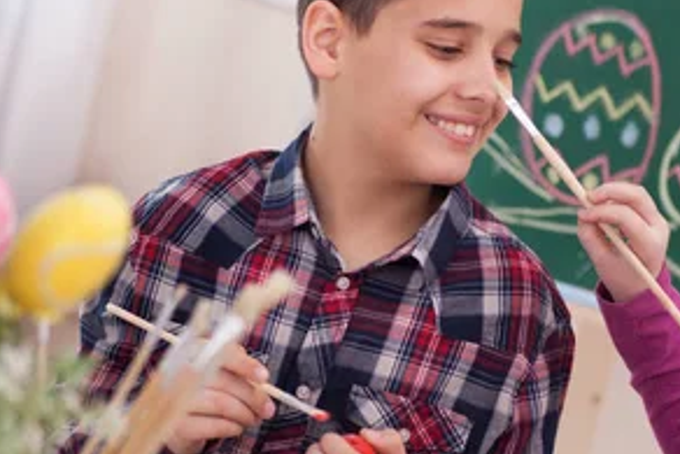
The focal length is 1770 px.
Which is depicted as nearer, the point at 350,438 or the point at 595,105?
the point at 350,438

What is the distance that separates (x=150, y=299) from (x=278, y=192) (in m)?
0.17

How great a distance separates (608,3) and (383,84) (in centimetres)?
94

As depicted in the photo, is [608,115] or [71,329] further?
[71,329]

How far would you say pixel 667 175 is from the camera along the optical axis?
260 cm

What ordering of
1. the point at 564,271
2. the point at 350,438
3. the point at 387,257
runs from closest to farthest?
the point at 350,438
the point at 387,257
the point at 564,271

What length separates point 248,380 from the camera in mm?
1477

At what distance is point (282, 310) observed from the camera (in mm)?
1731

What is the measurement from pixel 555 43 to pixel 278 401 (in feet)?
3.51

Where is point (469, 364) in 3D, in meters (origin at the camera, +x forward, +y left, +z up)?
(1.73, -0.13, -0.13)

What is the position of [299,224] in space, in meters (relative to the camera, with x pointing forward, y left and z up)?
(1.75, 0.04, 0.00)

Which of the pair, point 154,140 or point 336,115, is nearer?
point 336,115

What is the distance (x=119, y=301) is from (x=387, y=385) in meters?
0.28

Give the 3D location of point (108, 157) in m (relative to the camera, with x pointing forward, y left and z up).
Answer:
(4.16, 0.54, 0.16)

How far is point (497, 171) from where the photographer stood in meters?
2.59

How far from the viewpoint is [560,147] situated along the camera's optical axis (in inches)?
103

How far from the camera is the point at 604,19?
260 centimetres

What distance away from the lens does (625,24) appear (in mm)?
2611

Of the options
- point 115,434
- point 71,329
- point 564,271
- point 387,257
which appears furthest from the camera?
point 71,329

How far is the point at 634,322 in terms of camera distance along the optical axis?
1.70 metres

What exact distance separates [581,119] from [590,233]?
943 mm

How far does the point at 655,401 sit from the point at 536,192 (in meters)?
0.89

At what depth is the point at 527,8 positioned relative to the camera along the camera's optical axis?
8.54 ft
